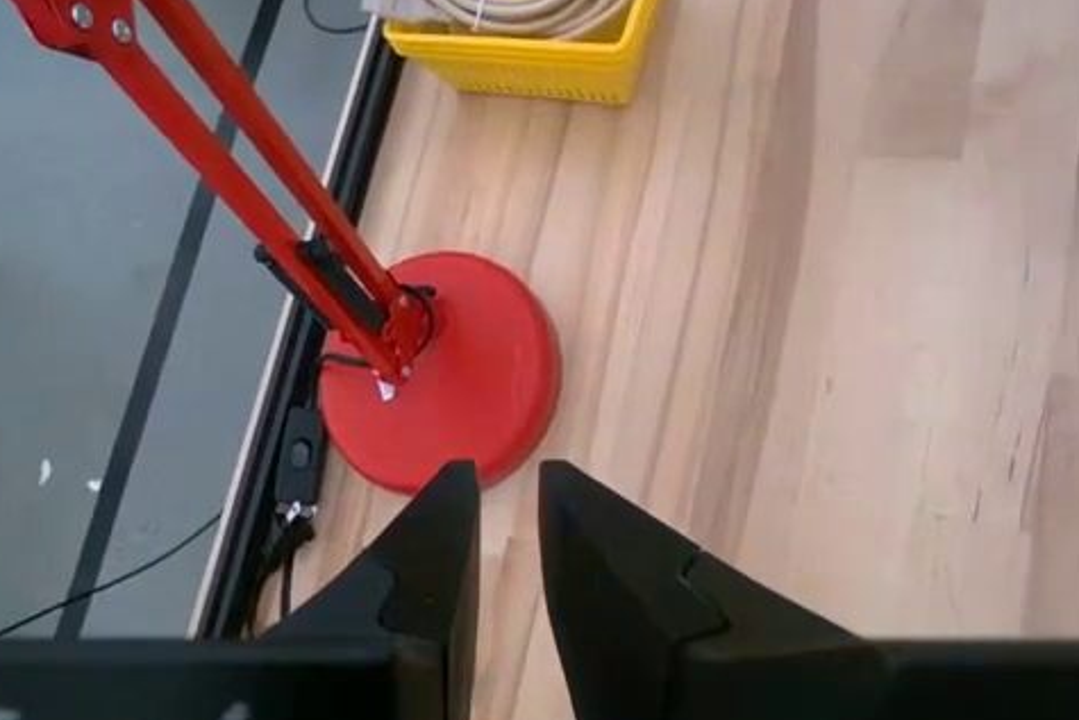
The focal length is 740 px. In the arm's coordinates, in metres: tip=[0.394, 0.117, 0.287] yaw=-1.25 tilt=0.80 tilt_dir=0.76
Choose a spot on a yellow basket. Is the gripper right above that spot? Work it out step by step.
Yellow basket: pixel (587, 71)
Spot straight below the gripper: (708, 602)
Gap right in the image: about -0.023 m
Gap up in the image: about 0.279 m
Image right, in the arm's axes = (cos(yaw), sin(yaw)) = (cos(-1.25), sin(-1.25)) = (0.315, -0.949)
Image up, in the arm's axes = (-sin(yaw), cos(yaw)) = (0.949, 0.315)
Move = gap right * image right + gap up * image up = -0.023 * (0.315, -0.949) + 0.279 * (0.949, 0.315) = (0.258, 0.110) m
Target = tip + move = (0.394, 0.117) + (0.258, 0.110) = (0.652, 0.227) m
Length of the move = sqrt(0.258^2 + 0.110^2) = 0.280 m
Lined up (within 0.02 m)? 0.280 >= 0.02, so no
